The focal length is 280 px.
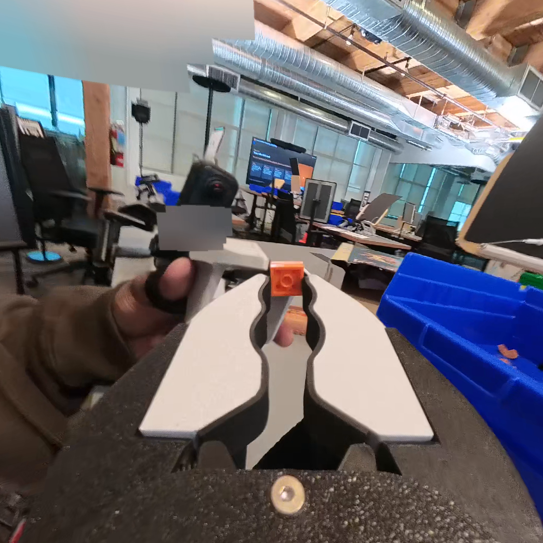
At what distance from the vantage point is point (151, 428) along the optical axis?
0.204 ft

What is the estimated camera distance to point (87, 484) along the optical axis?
0.05 m

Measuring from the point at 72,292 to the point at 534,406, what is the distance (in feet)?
1.26

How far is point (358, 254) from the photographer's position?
0.67 m

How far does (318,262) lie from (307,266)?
0.08 m

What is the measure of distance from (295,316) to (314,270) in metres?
0.38

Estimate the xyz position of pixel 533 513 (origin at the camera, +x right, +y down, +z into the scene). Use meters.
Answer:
(0.048, 0.045, 0.045)

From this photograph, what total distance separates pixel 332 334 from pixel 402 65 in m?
6.45

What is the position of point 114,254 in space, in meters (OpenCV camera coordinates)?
(-0.304, -0.027, 0.584)

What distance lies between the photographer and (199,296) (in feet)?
0.57

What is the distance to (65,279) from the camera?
2320 mm

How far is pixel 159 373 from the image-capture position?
7.6cm

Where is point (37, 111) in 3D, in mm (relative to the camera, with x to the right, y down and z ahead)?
(-3660, -2465, 5005)

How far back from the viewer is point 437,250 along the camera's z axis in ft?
12.58

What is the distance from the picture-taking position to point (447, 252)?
147.71 inches

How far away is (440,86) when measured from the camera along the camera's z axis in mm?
5023
